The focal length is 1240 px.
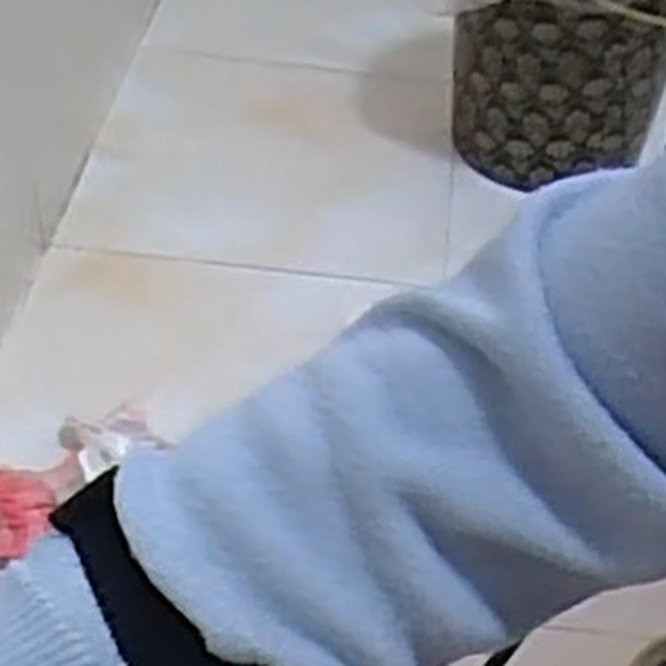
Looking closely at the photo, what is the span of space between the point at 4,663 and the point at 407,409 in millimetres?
108

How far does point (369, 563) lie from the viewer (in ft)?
0.946

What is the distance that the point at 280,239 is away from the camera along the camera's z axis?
3.727 feet

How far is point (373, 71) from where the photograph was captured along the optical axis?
1.253 m

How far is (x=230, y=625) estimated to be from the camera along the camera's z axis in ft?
0.923

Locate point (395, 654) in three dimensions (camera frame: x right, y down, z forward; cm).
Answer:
(1.5, 7.8, 29.9)

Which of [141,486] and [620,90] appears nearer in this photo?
[141,486]

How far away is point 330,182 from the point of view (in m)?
1.144

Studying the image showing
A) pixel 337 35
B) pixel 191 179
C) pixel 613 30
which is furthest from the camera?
pixel 337 35

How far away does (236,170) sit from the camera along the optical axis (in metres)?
1.120

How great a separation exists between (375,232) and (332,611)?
0.878m

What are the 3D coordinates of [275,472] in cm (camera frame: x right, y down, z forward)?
(-1.3, 3.3, 29.0)

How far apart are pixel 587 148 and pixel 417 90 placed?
0.822ft

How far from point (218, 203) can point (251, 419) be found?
2.702ft

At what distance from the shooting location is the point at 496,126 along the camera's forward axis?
1058mm

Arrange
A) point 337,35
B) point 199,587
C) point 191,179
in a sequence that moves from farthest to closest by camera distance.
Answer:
1. point 337,35
2. point 191,179
3. point 199,587

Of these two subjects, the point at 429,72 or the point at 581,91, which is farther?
the point at 429,72

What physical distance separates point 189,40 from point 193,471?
40.32 inches

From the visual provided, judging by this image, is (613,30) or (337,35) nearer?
(613,30)

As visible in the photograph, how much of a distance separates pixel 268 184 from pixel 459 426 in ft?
2.816

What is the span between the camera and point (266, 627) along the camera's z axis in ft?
0.931

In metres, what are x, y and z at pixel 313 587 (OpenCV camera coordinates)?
(-0.005, 0.059, 0.285)

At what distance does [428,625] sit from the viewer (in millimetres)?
301
